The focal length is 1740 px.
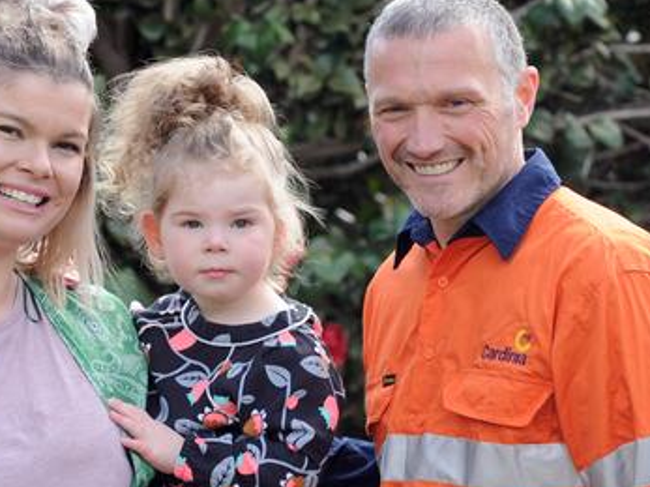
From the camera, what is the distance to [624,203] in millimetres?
4645

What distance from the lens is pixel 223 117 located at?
2.87 metres

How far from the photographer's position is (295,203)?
116 inches

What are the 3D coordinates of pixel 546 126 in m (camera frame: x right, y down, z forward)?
(0.55, -0.29, 4.35)

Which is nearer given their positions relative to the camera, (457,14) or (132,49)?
(457,14)

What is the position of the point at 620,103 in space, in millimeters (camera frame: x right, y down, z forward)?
(776, -366, 4622)

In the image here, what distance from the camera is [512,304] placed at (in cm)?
264

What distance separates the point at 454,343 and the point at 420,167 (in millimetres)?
284

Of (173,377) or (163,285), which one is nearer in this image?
(173,377)

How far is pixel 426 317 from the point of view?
2787mm

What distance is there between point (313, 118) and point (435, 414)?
1679 millimetres

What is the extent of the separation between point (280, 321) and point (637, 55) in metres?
2.19

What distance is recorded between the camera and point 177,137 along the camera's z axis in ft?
9.32

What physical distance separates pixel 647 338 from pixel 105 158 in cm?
99

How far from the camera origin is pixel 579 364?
2.54 metres

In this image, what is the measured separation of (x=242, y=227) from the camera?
110 inches

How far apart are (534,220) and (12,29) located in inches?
33.7

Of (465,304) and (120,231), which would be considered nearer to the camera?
(465,304)

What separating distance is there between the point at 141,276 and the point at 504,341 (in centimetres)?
176

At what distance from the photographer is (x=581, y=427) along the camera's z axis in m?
2.54

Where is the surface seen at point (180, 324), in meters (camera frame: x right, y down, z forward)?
(-0.24, 0.13, 2.86)
